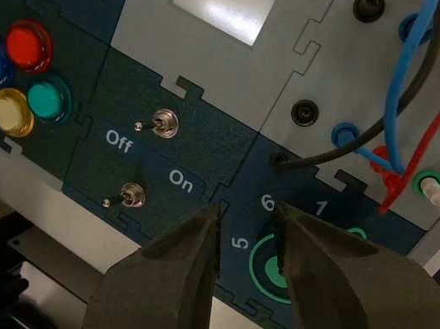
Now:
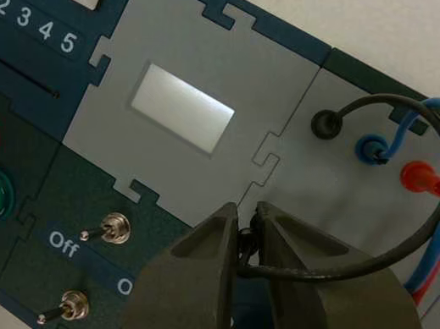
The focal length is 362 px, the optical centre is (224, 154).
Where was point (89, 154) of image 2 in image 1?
[136, 54]
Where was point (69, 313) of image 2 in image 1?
[129, 201]
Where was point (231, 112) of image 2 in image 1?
[271, 1]
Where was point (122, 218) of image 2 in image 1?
[170, 113]
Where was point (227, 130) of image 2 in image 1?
[268, 21]
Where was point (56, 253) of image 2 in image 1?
[113, 149]
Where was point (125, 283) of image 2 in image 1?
[176, 174]
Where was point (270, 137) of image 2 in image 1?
[311, 24]
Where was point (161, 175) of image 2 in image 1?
[205, 70]
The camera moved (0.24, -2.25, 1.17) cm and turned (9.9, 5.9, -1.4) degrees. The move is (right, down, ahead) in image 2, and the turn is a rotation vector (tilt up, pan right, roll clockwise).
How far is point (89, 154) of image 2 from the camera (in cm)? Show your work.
In image 1: (136, 54)
Lens distortion: small
Corrected for the turn = (136, 54) rotated by (-9.9, -5.9, 1.4) degrees = (101, 114)
Disparity in y = 114 - 154 = -40 px
Pixels from centre = 114 - 154 = -40 px
Depth = (focal length × move down - pixels from centre × move ahead) / disparity = (362 × (-2.25) - (-40) × 1.17) / (-40) = (-814.5 - (-46.8)) / (-40) = -767.7 / (-40) = 19.2 cm
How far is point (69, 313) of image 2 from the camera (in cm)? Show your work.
In image 1: (129, 201)
Lens distortion: small
Corrected for the turn = (129, 201) rotated by (-9.9, -5.9, 1.4) degrees = (81, 267)
Disparity in y = 267 - 313 = -46 px
Pixels from centre = 267 - 154 = 113 px
Depth = (focal length × move down - pixels from centre × move ahead) / disparity = (362 × (-2.25) - 113 × 1.17) / (-46) = (-814.5 - 132.21) / (-46) = -946.71 / (-46) = 20.6 cm
